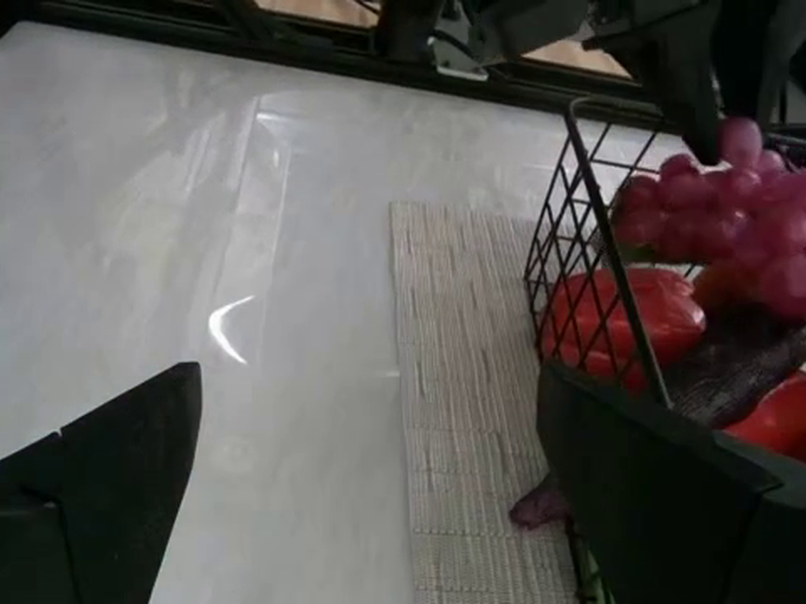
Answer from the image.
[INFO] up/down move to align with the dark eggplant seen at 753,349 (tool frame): 5 cm down.
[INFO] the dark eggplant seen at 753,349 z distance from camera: 24 cm.
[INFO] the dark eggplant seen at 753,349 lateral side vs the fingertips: Right.
